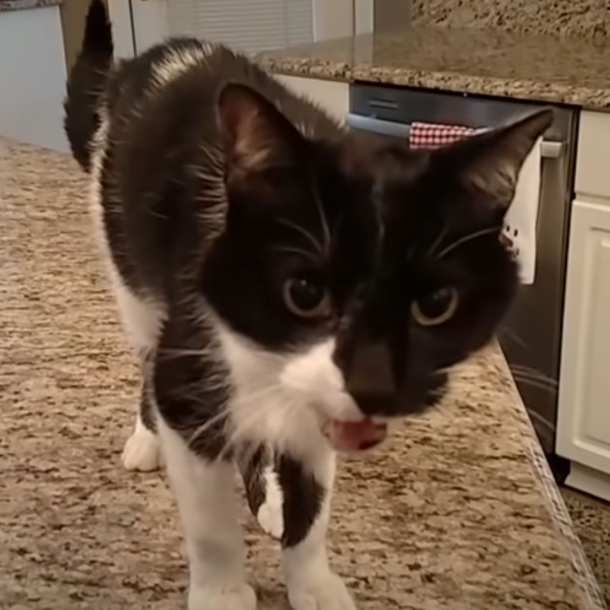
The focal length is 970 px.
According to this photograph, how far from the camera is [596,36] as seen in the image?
2.81m

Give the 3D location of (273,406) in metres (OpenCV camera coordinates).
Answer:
(-0.02, 0.08, 0.75)

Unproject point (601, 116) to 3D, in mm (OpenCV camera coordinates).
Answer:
(637, -404, 2084)

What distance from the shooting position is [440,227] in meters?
0.68

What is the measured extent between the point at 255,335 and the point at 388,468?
9.6 inches

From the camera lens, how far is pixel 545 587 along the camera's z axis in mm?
731

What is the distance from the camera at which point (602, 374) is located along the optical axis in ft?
7.77

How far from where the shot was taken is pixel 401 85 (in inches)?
95.8

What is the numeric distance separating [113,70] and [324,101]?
1475mm

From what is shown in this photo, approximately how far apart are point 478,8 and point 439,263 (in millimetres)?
2671

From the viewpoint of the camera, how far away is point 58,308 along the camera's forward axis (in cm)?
119

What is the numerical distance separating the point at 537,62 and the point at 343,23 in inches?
53.9

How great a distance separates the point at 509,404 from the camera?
0.98 m

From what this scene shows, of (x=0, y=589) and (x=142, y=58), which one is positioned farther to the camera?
(x=142, y=58)

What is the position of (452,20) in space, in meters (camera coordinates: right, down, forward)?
(0.49, -0.94, 3.21)

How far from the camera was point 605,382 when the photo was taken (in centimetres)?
237

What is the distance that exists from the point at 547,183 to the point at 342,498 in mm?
1579

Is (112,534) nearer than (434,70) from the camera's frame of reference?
Yes

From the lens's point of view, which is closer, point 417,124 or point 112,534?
point 112,534

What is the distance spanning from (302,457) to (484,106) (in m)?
1.62

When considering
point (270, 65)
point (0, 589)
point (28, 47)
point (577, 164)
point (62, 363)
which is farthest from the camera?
point (28, 47)

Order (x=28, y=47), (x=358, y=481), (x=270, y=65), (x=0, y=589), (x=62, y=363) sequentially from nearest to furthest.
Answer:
(x=0, y=589) → (x=358, y=481) → (x=62, y=363) → (x=270, y=65) → (x=28, y=47)

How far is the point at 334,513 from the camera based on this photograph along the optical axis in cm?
84
